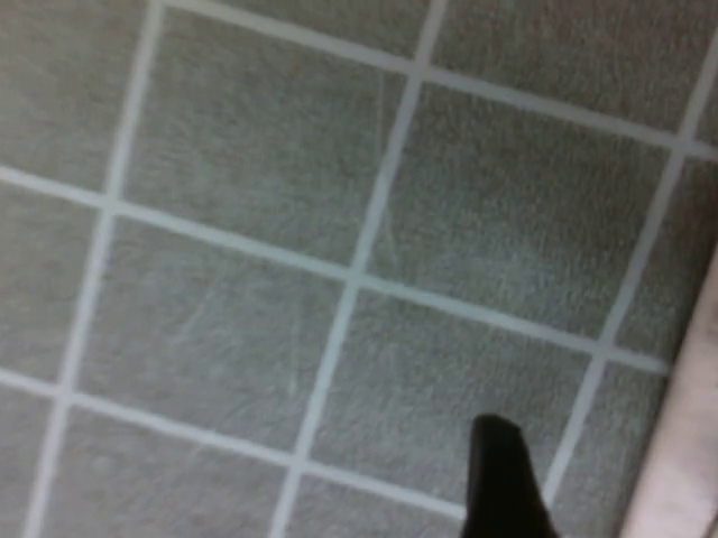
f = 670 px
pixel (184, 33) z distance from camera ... 0.128 m
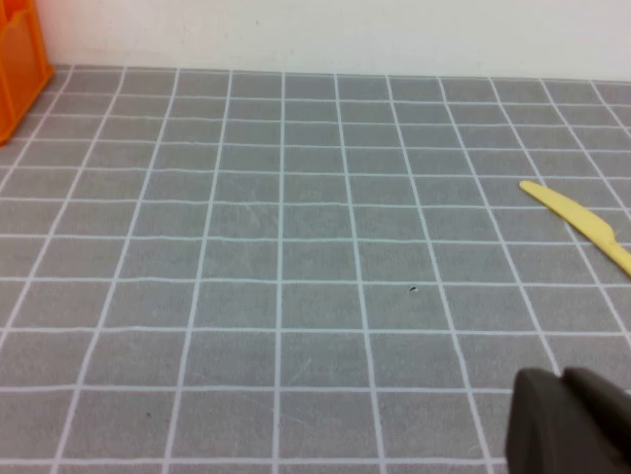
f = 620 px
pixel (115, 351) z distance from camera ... 0.322 m
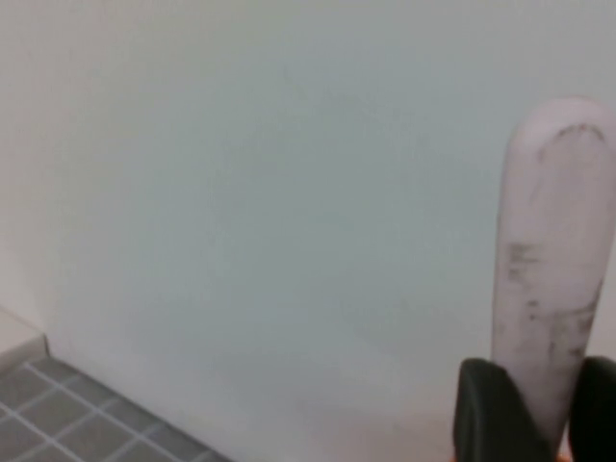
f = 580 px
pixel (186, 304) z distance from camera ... 0.408 m
